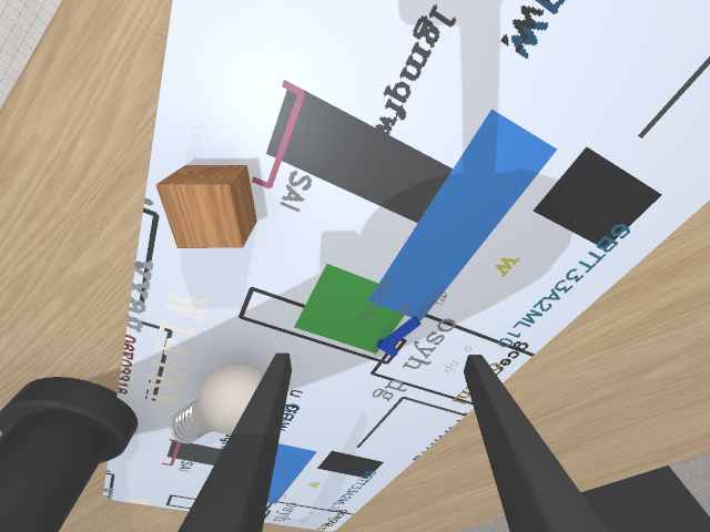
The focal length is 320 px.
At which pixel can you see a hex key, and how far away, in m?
(396,336), 0.218 m

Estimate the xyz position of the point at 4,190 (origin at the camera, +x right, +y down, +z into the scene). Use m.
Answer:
(-0.181, -0.039, 0.165)

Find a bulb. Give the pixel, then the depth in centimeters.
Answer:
(217,403), 20.0 centimeters

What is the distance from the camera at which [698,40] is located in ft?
0.445

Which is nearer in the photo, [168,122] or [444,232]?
[168,122]

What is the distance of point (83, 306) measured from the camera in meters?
0.207

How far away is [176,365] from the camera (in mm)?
237

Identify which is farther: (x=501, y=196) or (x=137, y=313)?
(x=137, y=313)

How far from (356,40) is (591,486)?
51.1 cm

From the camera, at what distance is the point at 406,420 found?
0.285 metres

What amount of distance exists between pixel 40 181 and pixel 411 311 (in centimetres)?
21.9

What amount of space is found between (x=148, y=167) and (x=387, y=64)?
127mm

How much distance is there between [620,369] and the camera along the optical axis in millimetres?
259

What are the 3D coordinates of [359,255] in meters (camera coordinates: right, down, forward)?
(0.003, -0.006, 0.189)

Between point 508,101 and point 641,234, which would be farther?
point 641,234

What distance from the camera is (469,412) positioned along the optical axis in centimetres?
28.6

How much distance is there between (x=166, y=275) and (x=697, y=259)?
33.1 cm

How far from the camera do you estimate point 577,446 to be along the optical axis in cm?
32.3

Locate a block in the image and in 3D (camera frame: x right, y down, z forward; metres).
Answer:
(209, 205), at (-0.063, -0.026, 0.138)

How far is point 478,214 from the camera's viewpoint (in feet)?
0.581
